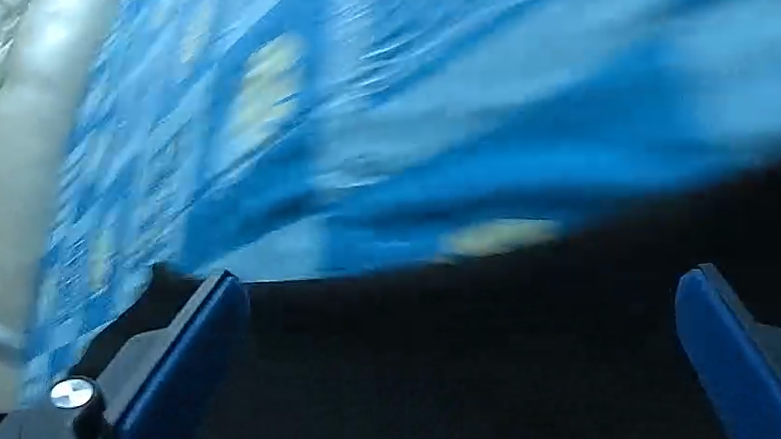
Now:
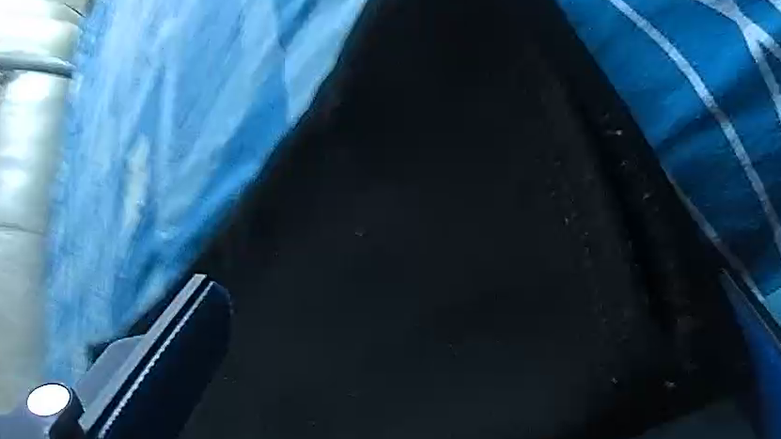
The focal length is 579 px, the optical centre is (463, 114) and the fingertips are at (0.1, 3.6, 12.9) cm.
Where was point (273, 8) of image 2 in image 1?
out of view
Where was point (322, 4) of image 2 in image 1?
out of view
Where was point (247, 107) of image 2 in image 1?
[576, 72]
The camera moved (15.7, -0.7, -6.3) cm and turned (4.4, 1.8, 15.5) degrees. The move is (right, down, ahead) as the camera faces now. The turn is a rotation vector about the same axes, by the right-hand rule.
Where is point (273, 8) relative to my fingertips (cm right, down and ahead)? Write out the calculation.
In image 1: out of view, so can't triangulate
Estimated depth: about 31.3 cm
Right of the camera: about -10.8 cm
Down from the camera: about -6.0 cm
Offset = (right, down, depth) - fingertips = (-10.8, -6.0, 31.3) - (0.1, 3.6, 12.9) = (-10.9, -9.6, 18.4) cm
If I closed now, would that point be between the fingertips? no
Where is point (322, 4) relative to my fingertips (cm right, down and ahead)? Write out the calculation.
In image 1: out of view, so can't triangulate
Estimated depth: about 26.3 cm
Right of the camera: about -6.6 cm
Down from the camera: about -5.2 cm
Offset = (right, down, depth) - fingertips = (-6.6, -5.2, 26.3) - (0.1, 3.6, 12.9) = (-6.7, -8.8, 13.4) cm
If I closed now, would that point be between the fingertips? no
